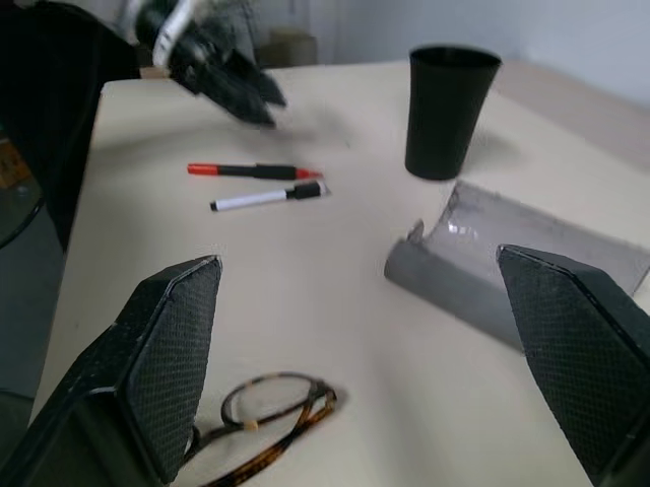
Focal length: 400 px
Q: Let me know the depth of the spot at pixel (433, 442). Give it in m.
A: roughly 0.211 metres
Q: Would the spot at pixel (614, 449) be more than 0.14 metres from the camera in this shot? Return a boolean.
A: false
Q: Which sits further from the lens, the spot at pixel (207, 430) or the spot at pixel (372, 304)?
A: the spot at pixel (372, 304)
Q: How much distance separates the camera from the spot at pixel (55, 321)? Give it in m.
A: roughly 0.272 metres
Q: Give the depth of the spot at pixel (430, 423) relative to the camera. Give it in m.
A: roughly 0.220 metres
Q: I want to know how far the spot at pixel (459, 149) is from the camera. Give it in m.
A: roughly 0.403 metres
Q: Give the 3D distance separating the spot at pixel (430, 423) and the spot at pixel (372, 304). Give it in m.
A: roughly 0.090 metres
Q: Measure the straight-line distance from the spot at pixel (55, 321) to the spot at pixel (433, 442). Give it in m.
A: roughly 0.254 metres
